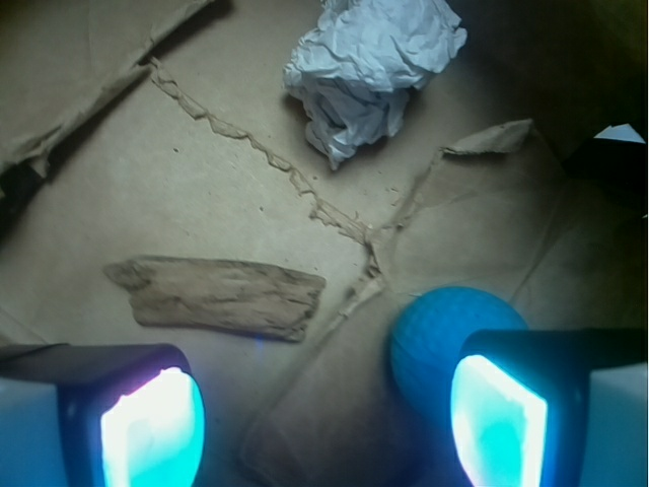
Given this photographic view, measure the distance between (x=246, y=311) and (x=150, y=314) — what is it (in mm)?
31

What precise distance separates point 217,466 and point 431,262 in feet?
0.321

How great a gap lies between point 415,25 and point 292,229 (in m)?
0.069

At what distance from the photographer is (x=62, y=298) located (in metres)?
0.102

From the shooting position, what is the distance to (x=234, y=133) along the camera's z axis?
0.115 m

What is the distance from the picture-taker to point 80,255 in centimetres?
10.4

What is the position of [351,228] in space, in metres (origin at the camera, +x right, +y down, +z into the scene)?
(0.015, -0.007, 0.118)

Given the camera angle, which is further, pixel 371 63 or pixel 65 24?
pixel 65 24

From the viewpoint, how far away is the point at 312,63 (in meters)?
0.085

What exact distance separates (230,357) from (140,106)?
0.090 meters

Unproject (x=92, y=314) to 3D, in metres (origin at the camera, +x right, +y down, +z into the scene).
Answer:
(-0.069, 0.021, 0.103)

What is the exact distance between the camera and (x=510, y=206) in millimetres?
119

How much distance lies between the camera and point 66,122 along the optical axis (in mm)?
98

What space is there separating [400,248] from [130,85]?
0.108 m

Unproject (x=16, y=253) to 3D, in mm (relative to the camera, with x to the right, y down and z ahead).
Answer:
(-94, 2, 100)

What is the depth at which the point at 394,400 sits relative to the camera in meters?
0.109

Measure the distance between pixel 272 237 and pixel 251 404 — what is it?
55 millimetres

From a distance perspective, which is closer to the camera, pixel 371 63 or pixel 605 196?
pixel 371 63

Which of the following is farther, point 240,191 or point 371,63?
point 240,191

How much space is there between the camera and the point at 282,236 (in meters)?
0.116

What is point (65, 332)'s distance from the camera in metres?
0.102
